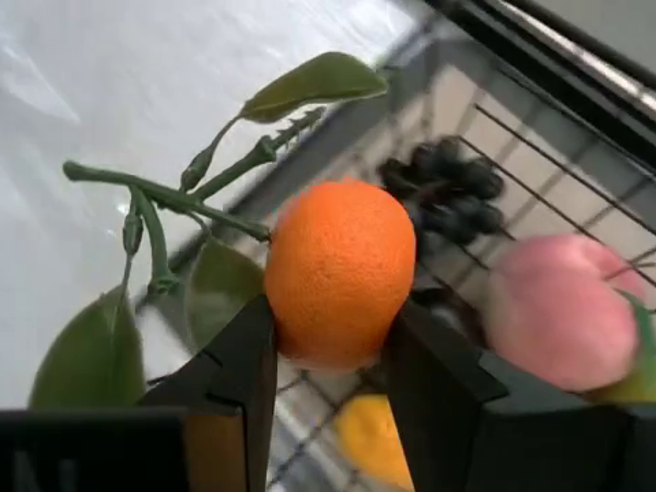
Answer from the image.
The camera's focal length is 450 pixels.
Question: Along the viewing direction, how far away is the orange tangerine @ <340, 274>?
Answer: 8.9 centimeters.

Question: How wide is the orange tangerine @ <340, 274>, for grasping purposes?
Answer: 3.2 centimeters.

